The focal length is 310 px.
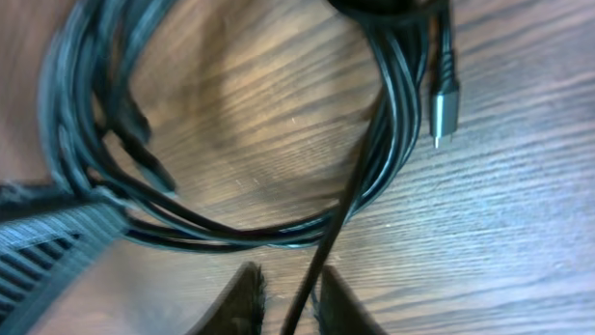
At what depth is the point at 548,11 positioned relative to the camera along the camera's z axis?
10.5 cm

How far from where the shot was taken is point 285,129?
0.537ft

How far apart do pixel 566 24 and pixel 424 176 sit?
75mm

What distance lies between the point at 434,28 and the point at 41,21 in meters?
0.220

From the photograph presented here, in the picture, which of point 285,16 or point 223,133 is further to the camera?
point 223,133

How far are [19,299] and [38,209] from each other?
0.036 m

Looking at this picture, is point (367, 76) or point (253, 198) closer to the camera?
point (367, 76)

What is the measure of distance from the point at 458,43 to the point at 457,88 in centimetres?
1.7

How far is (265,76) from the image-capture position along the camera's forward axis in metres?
0.153

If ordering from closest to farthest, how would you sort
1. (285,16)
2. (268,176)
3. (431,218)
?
(285,16)
(431,218)
(268,176)

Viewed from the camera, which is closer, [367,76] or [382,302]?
[367,76]

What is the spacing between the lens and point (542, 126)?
0.123 m

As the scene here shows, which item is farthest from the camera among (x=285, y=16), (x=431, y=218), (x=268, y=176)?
(x=268, y=176)

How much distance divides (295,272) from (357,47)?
0.497ft

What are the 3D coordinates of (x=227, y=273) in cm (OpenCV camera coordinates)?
(-5.5, 8.3, 24.5)

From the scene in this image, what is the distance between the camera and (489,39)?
0.115m

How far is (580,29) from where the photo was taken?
0.105 m

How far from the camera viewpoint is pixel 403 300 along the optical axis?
0.636 feet

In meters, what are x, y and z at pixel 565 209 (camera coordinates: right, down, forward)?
(0.116, 0.018, 0.135)

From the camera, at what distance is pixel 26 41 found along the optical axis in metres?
0.198

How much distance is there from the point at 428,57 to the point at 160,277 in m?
0.281

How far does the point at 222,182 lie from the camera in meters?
0.198

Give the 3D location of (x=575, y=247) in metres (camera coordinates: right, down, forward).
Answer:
(0.126, 0.036, 0.141)
